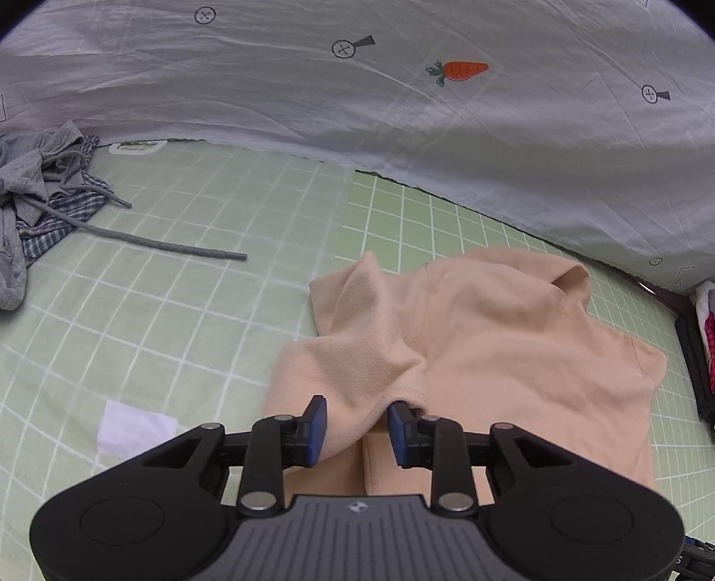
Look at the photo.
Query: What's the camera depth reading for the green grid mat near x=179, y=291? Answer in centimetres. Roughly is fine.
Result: 25 centimeters.
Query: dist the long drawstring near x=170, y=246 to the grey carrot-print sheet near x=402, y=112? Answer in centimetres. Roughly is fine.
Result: 32 centimeters.
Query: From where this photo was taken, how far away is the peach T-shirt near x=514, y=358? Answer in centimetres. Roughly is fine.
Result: 28 centimeters.
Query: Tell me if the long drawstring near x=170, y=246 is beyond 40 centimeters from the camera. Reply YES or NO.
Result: NO.
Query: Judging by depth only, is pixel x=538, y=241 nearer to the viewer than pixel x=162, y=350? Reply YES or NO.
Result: NO.
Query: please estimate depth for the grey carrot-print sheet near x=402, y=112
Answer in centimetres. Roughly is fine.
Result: 36 centimeters.
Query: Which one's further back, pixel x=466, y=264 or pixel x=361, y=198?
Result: Pixel x=361, y=198.
